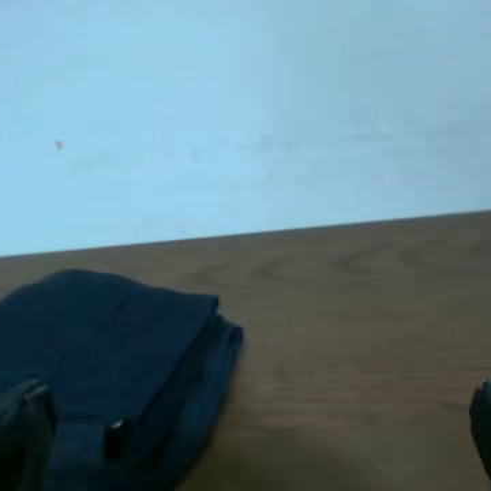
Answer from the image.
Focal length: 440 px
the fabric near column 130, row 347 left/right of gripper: Left
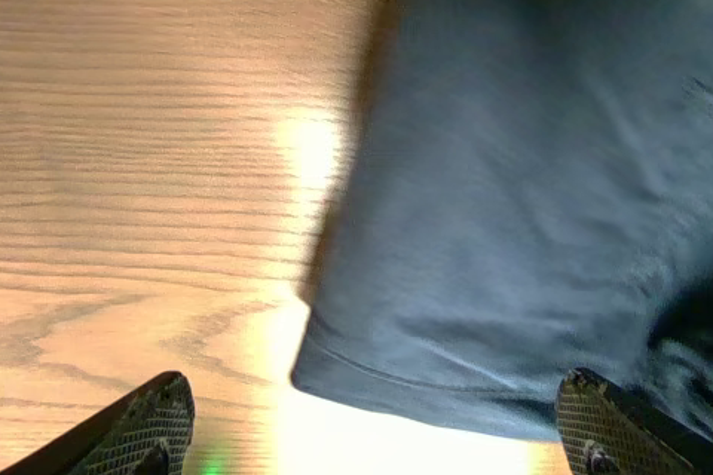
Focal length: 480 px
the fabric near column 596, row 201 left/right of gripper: Right
